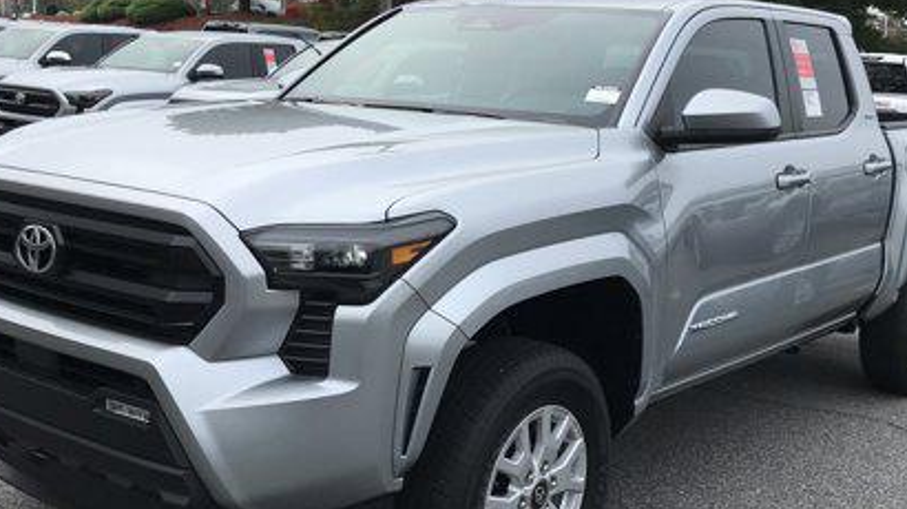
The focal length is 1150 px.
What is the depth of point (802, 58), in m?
4.812
